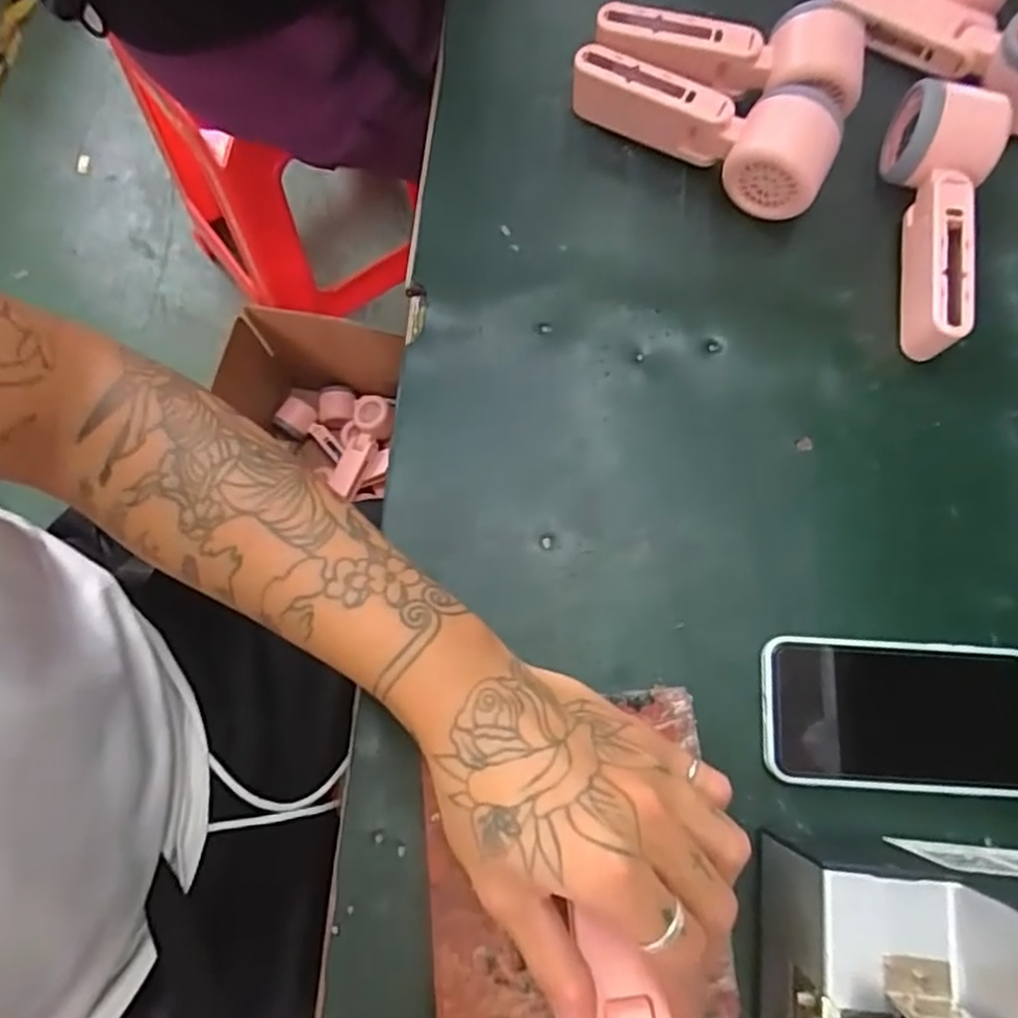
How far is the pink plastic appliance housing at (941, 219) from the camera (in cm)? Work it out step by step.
Opposite edges: (956, 82), (905, 356)
True size ~ 16.8 cm
Size in the image = sqrt((956 - 905)**2 + (356 - 82)**2) = 279 px
Focal length ~ 710 px
Distance from the camera = focal length * true size / size in the image = 710 * 16.8 / 279 = 42.8 cm
